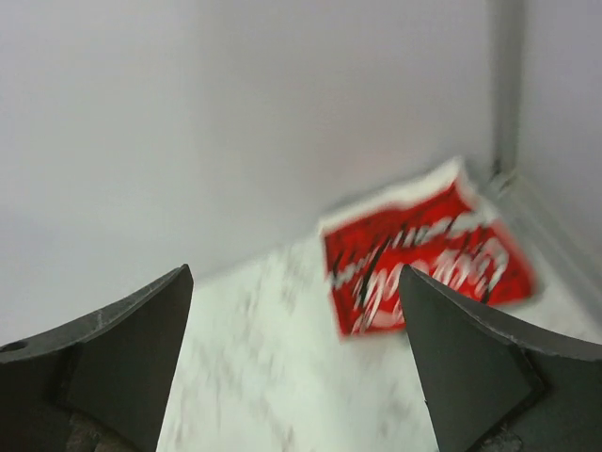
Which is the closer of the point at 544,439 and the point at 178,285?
the point at 544,439

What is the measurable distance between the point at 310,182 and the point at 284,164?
0.061m

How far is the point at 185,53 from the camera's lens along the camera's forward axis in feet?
1.392

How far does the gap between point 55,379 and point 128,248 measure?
24.35 inches

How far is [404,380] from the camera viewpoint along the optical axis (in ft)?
1.575

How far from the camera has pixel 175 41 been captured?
0.414m

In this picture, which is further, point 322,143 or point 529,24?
point 322,143

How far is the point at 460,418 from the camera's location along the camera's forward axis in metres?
0.095

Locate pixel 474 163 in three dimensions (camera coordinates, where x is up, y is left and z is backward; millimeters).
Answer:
(111, -308, -642)

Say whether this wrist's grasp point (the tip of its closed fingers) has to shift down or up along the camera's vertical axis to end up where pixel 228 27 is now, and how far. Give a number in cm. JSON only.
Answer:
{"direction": "up", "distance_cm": 24.7}

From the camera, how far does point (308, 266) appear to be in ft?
2.137

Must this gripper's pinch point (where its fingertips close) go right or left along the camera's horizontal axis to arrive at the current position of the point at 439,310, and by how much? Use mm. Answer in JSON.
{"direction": "right", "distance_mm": 43}

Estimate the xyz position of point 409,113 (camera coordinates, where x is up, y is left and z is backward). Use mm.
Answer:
(169, -165, -547)

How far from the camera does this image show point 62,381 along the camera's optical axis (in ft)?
0.226

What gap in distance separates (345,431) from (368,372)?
0.263 ft

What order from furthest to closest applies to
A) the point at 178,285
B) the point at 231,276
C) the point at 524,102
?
the point at 231,276, the point at 524,102, the point at 178,285

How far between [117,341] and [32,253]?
25.39 inches

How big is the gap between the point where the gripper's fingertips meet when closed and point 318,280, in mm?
483

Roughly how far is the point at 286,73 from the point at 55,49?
0.850ft

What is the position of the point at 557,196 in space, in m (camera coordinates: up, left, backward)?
(0.043, -0.367, -0.517)

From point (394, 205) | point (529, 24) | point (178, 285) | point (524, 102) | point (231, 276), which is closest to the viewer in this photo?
point (178, 285)

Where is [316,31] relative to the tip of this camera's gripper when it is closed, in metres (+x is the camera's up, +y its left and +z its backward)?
(0.254, -0.022, -0.287)

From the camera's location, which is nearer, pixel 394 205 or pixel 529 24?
pixel 529 24

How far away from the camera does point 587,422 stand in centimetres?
5.7

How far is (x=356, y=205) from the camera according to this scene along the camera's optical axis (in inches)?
24.49

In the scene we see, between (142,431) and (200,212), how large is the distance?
0.523m

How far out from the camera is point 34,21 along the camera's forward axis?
374 mm
